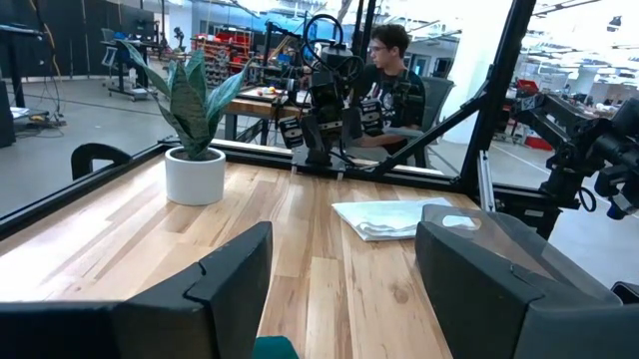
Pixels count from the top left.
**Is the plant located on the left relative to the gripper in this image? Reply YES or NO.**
YES

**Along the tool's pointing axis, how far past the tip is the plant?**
39.3 cm

